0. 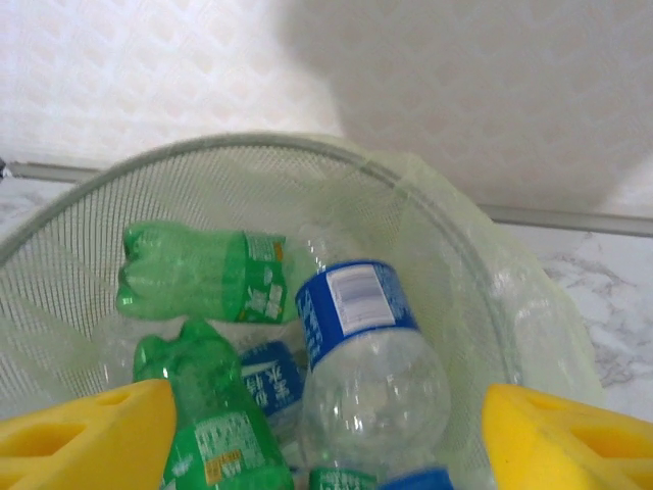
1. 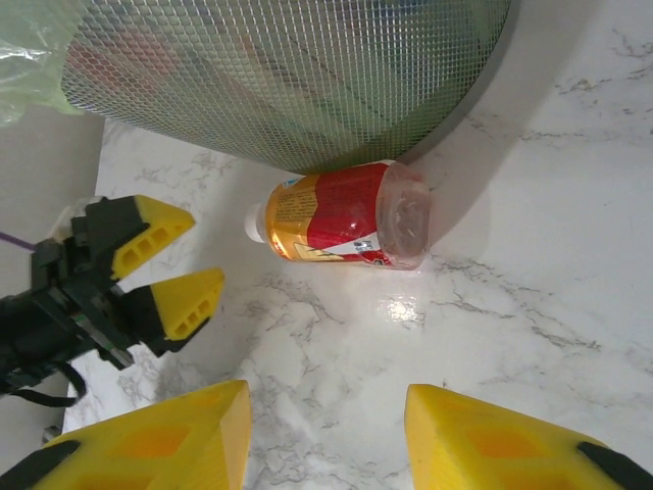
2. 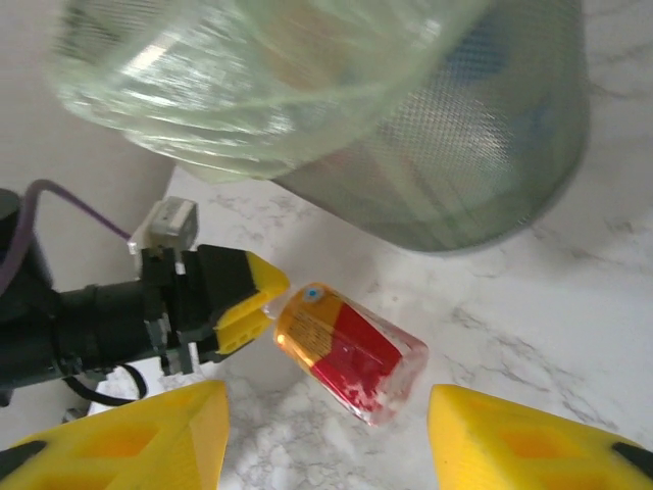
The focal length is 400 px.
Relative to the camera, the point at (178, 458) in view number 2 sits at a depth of 0.065 meters.
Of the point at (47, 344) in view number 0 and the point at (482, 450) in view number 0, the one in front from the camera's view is the point at (482, 450) in view number 0.
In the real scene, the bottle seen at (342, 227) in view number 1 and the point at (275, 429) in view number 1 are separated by 0.182 meters, point to point.
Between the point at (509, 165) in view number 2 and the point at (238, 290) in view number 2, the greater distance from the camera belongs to the point at (238, 290) in view number 2.
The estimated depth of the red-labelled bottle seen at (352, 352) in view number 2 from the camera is 0.243 meters.
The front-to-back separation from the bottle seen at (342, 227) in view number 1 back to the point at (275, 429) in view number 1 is 0.091 meters.
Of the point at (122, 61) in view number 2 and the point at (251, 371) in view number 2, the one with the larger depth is the point at (251, 371) in view number 2.
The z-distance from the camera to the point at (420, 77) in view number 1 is 0.198 meters.
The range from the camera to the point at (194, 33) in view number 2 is 0.113 meters.
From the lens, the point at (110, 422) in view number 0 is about 0.070 meters away.
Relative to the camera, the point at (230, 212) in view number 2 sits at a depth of 0.563 meters.
